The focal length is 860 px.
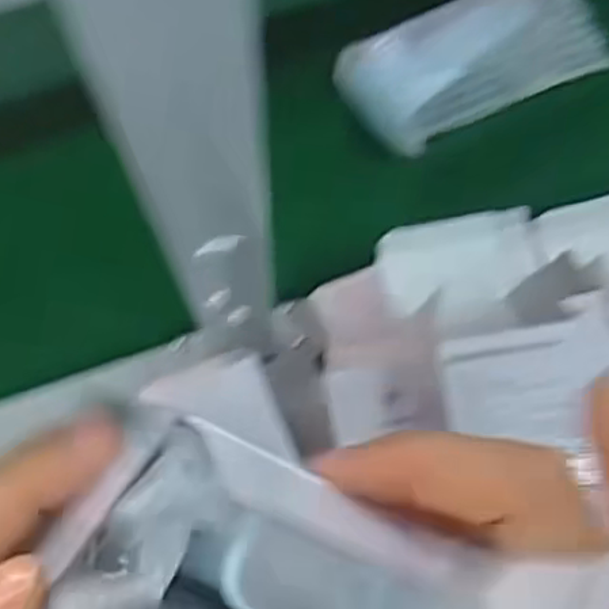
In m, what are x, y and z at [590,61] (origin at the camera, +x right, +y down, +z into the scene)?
(0.215, -0.182, 0.656)

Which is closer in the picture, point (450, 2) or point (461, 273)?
point (461, 273)

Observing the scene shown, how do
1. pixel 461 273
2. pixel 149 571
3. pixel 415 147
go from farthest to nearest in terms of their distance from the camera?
pixel 415 147 → pixel 461 273 → pixel 149 571

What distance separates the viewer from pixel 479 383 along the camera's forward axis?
397 millimetres

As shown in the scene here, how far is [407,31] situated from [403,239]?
225mm

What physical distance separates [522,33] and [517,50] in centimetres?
1.5

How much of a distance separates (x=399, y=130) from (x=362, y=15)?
0.109 m

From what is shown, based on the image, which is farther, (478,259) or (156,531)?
(478,259)

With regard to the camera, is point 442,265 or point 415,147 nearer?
point 442,265

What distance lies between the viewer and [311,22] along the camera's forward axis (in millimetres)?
661

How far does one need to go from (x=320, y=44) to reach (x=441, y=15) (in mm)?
93

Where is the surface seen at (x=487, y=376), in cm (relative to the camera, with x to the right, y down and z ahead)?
(8.5, 3.3, 39.7)

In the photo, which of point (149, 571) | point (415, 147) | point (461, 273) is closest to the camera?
point (149, 571)

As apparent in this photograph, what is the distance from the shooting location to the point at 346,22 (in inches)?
26.08

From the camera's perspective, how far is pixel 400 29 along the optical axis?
2.125 ft

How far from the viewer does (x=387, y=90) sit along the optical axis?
2.026ft

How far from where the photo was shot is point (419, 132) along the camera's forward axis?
617mm

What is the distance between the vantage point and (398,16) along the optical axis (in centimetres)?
65.9

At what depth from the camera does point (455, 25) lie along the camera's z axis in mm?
644

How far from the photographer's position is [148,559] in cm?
14.8

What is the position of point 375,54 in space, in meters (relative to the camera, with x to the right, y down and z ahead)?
(0.051, -0.179, 0.628)

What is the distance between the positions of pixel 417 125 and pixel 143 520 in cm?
50.6
